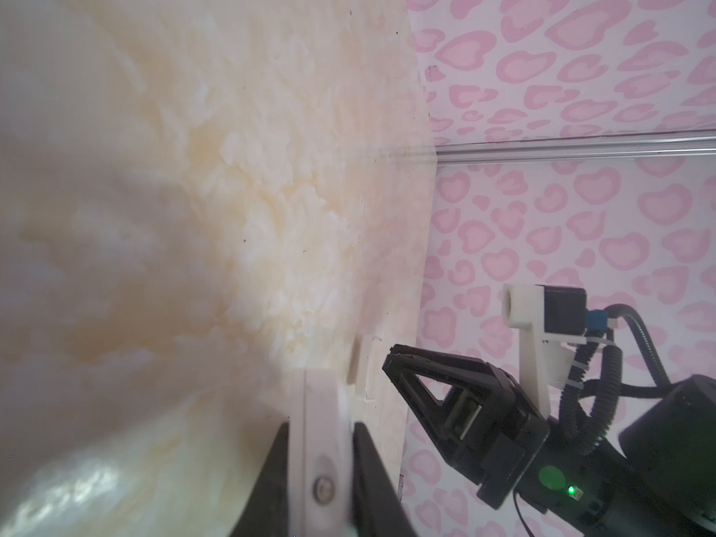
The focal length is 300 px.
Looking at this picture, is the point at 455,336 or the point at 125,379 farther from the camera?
the point at 455,336

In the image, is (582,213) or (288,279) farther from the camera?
(582,213)

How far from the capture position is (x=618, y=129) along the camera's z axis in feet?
2.025

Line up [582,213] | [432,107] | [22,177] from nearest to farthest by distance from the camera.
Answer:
[22,177] < [432,107] < [582,213]

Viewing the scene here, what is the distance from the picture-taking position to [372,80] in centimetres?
24.9

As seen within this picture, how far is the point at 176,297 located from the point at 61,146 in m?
0.049

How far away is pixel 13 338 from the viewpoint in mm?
55

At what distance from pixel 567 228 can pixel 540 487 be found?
0.591 meters

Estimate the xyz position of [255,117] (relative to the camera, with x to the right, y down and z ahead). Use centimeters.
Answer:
(-4.3, -5.9, 12.1)

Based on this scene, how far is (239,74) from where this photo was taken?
0.361 feet

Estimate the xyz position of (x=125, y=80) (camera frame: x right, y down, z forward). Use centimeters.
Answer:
(-6.2, -4.6, 7.2)

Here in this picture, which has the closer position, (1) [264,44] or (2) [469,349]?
(1) [264,44]

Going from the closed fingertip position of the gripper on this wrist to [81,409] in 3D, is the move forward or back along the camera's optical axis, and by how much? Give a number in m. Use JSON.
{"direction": "back", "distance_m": 0.024}

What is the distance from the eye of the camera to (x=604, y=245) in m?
0.662

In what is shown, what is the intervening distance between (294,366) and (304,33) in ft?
0.548

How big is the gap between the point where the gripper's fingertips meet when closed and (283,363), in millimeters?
74

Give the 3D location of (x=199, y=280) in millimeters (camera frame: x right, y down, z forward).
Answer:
(-57, 4, 101)

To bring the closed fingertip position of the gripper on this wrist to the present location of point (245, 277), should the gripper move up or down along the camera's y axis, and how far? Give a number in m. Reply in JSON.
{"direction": "up", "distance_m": 0.047}

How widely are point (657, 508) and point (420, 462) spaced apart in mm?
606

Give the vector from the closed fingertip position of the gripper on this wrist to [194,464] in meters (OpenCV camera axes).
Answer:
(-0.049, 0.019, 0.014)

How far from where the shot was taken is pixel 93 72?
0.065 meters

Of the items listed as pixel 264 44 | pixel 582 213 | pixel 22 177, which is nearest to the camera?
pixel 22 177

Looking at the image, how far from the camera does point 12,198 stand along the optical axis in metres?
0.053

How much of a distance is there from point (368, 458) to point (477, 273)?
0.709m

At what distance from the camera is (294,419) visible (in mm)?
71

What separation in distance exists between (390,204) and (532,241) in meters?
0.483

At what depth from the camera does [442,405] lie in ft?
0.870
